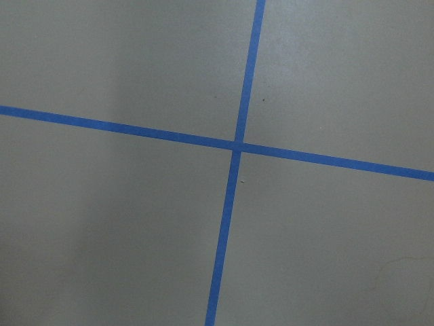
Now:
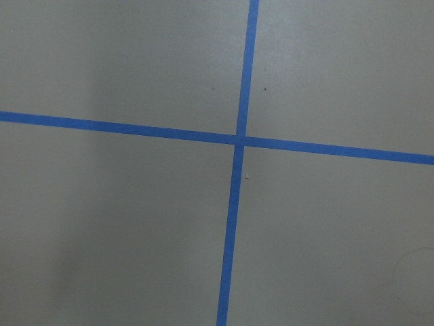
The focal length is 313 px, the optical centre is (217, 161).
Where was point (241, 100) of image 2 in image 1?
[240, 109]
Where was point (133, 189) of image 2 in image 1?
[137, 185]
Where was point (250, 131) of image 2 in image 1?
[247, 138]
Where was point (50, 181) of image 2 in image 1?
[63, 174]
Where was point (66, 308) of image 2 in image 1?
[70, 291]
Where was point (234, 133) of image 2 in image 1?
[232, 139]
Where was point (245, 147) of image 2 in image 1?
[242, 153]
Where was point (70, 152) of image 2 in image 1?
[82, 149]
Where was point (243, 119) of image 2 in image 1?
[242, 126]
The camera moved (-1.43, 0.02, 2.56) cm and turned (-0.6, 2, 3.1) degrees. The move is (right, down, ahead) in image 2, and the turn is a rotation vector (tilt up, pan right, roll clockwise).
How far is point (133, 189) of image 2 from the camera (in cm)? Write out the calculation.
Match in image 1: (137, 185)
Lens distortion: small
Corrected for the turn = (137, 185) rotated by (0.6, -2, -3.1) degrees = (127, 187)
Disparity in x = 127 - 133 = -6 px, too small to triangulate
Depth by eye: about 32.0 cm
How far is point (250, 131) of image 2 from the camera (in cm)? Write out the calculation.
Match in image 1: (247, 138)
Lens distortion: small
Corrected for the turn = (247, 138) rotated by (0.6, -2, -3.1) degrees = (235, 133)
Disparity in x = 235 - 250 = -15 px
Pixels from centre = 235 - 217 = 18 px
Depth = (focal length * move right - pixels from centre * move ahead) / disparity = (313 * (-1.43) - 18 * 2.56) / (-15) = (-447.59 - 46.08) / (-15) = -493.67 / (-15) = 32.9 cm
